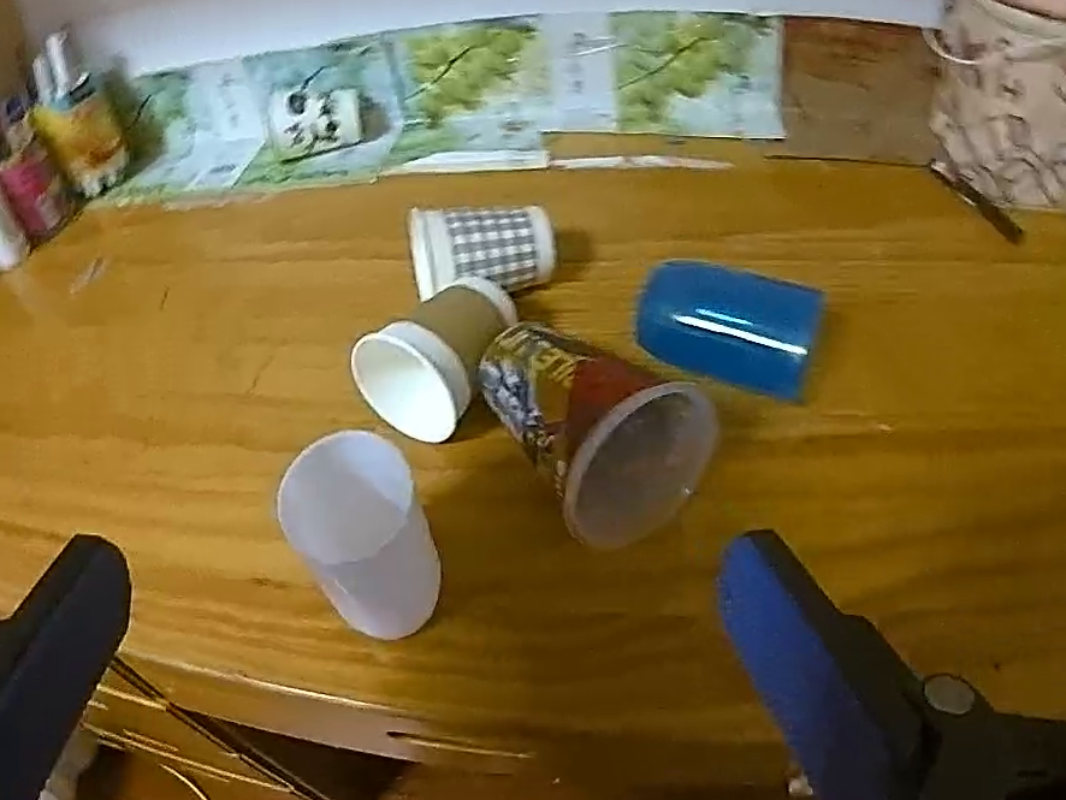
> Across the image, toward the printed cloth bag @ (1048,111), which way does the white plastic cup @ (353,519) need to go? Left or right?
A) right B) left
A
> Is the white plastic cup under 3 cm wide?
A) Yes B) No
B
> Ignoring left and right, is the white plastic cup up or down from the printed cloth bag @ (1048,111) in the picture?
A) up B) down
B
